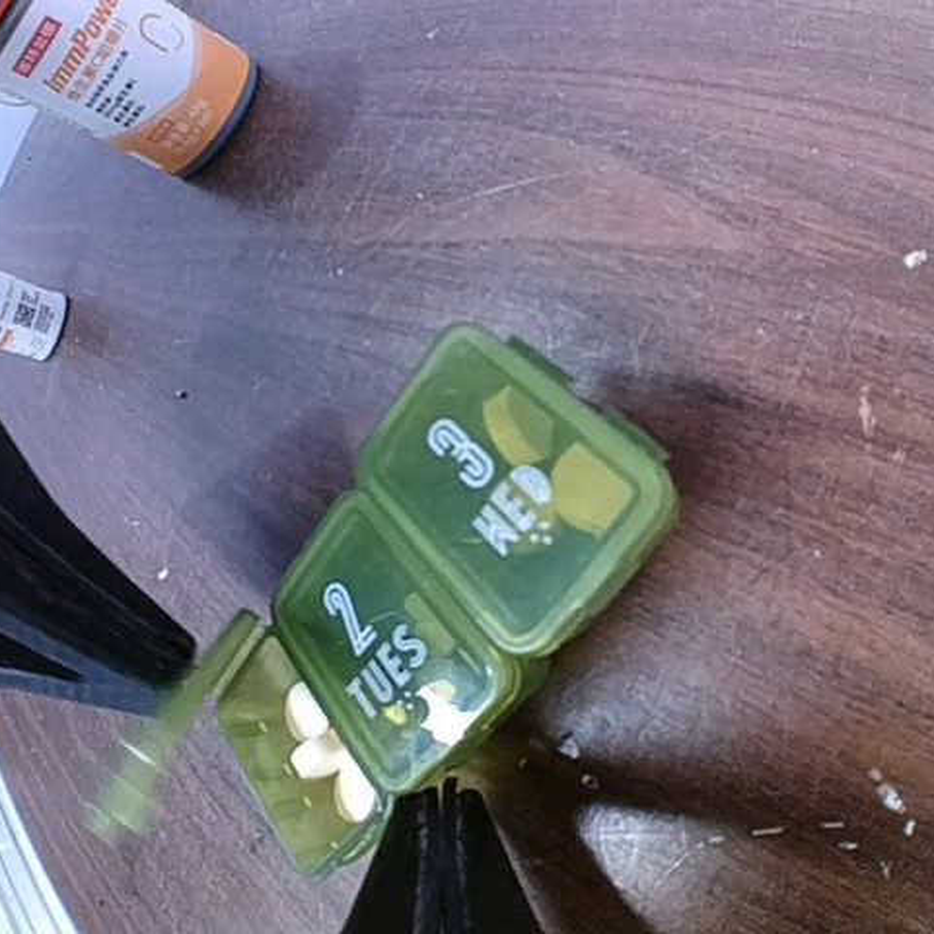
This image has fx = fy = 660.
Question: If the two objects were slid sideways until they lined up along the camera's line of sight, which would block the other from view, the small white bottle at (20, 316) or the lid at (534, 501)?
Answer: The lid

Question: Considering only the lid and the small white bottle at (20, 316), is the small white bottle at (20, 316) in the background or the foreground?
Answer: The background

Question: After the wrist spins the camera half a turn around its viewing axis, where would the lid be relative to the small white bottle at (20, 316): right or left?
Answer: Left

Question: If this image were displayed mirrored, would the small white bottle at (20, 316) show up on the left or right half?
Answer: Right

